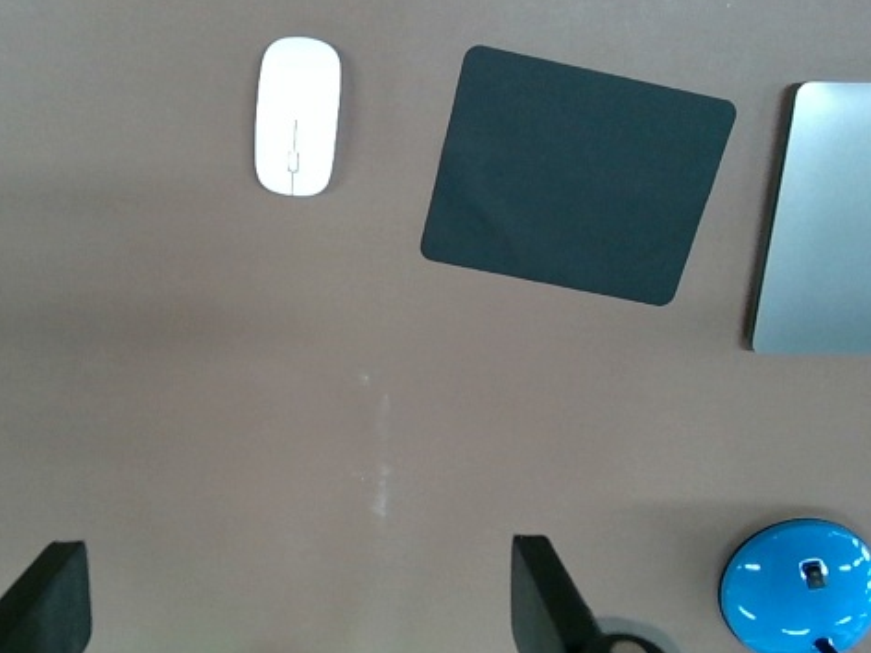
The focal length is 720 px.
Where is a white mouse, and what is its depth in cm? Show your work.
Position in the image: (299, 65)
Endpoints: (291, 194), (303, 37)
Size in pixels = √((303 - 291)² + (194 - 37)²) = 157 px
Physical size ≈ 11.1 cm
Distance from the camera = focal length · physical size / size in pixels = 720 · 11.1 / 157 = 50.9 cm
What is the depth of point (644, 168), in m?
0.54
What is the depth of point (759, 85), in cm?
52.0
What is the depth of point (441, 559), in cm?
63.7
